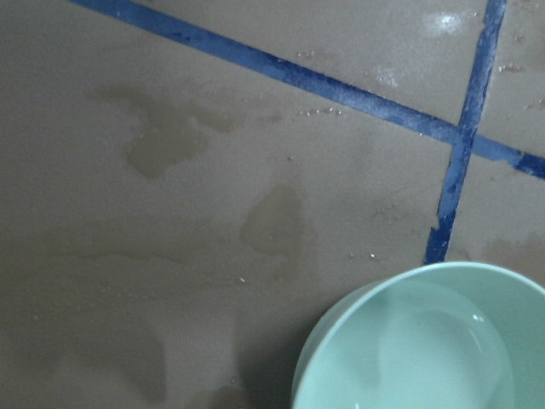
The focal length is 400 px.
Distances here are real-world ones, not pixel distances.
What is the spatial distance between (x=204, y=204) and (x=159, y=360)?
0.214 ft

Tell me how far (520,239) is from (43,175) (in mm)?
215

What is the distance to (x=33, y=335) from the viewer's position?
0.500ft

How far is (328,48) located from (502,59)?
0.090 m

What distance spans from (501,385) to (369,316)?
0.069 metres

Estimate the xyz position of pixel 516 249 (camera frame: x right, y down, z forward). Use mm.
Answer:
(116, 20, 189)

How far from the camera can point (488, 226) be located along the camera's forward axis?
0.615 ft

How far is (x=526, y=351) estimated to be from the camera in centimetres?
16.4

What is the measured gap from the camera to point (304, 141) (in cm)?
17.5

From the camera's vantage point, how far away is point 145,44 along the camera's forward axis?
16.7 centimetres

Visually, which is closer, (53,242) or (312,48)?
(53,242)

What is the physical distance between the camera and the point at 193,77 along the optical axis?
0.556ft

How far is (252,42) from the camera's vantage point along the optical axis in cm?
17.5

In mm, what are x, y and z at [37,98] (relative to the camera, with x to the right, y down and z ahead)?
(-94, -44, 159)

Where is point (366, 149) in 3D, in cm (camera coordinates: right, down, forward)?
(4.2, -2.6, 18.0)

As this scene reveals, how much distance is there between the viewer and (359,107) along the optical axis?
0.592 feet

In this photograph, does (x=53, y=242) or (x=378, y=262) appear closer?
(x=53, y=242)

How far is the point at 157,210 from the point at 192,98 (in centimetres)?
5.0

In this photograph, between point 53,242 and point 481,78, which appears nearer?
point 53,242

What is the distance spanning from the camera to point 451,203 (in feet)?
0.606

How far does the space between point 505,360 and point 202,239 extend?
0.468 feet
